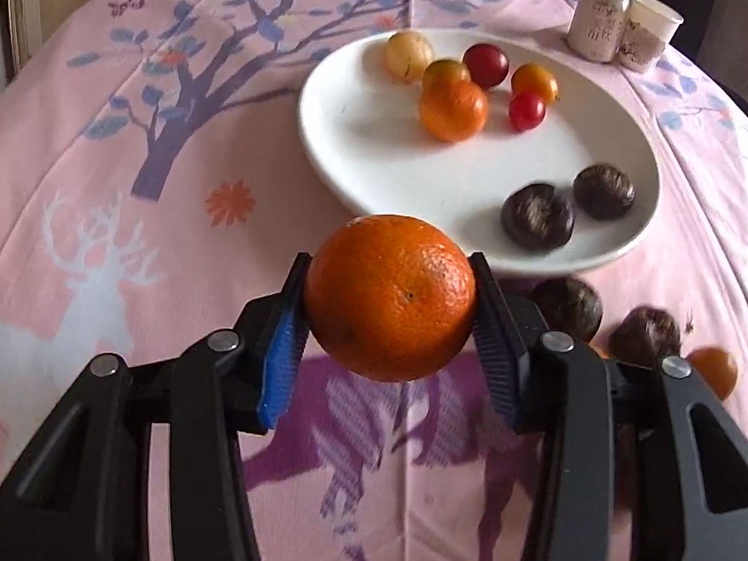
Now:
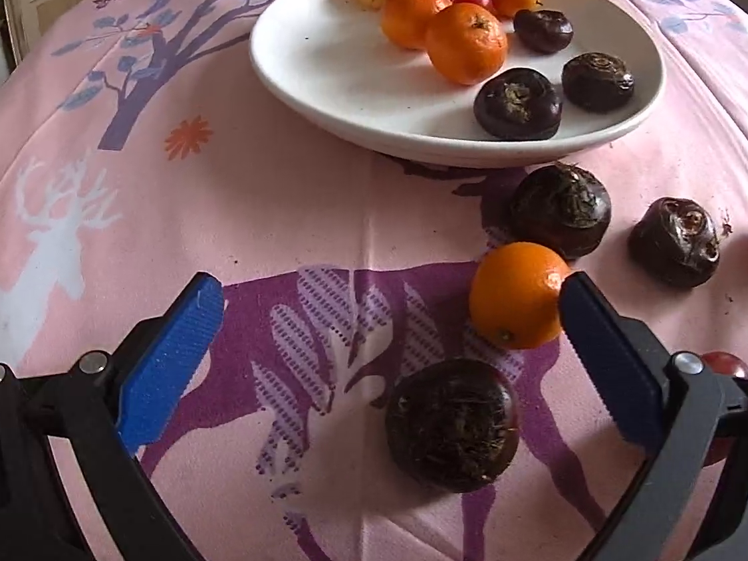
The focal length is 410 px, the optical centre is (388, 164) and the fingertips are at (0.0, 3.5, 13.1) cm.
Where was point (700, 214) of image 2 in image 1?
[670, 322]
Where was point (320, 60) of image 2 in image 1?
[359, 139]
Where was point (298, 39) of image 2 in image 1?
[339, 111]
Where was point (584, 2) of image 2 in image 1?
[596, 102]
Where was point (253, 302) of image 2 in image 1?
[312, 378]
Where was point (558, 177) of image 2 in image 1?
[569, 292]
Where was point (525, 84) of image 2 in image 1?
[547, 199]
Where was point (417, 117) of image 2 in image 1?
[449, 215]
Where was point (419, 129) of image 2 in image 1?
[452, 228]
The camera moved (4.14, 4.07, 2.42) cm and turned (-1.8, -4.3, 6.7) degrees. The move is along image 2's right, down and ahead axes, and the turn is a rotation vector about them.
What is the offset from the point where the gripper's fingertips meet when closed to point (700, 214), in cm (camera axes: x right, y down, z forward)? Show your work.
Same point in image 1: (670, 322)
Lens distortion: too large to triangulate
Depth ≈ 14.0 cm
Right of the camera ≈ 13.6 cm
Down from the camera ≈ 2.2 cm
From the fingertips = (right, down, depth) - fingertips = (13.6, 2.2, 14.0) - (0.0, 3.5, 13.1) = (13.6, -1.3, 0.9) cm
Between the fingers? no
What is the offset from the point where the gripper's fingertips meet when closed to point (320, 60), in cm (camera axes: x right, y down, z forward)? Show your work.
Same point in image 1: (359, 139)
Lens distortion: small
With the camera's turn undone = (359, 139) rotated by (1.8, 4.3, -6.7) degrees = (386, 128)
Shift in y = 128 - 60 = 68 px
Pixels from centre = 128 - 164 = -36 px
Depth = (focal length · move down - pixels from centre · move ahead) / shift = (410 · 4.07 - (-36) · 2.42) / 68 = (1668.7 - (-87.12)) / 68 = 1755.82 / 68 = 25.8 cm
Right of the camera ≈ -4.5 cm
Down from the camera ≈ -6.7 cm
From the fingertips = (right, down, depth) - fingertips = (-4.5, -6.7, 25.8) - (0.0, 3.5, 13.1) = (-4.5, -10.2, 12.7) cm
Between the fingers? no
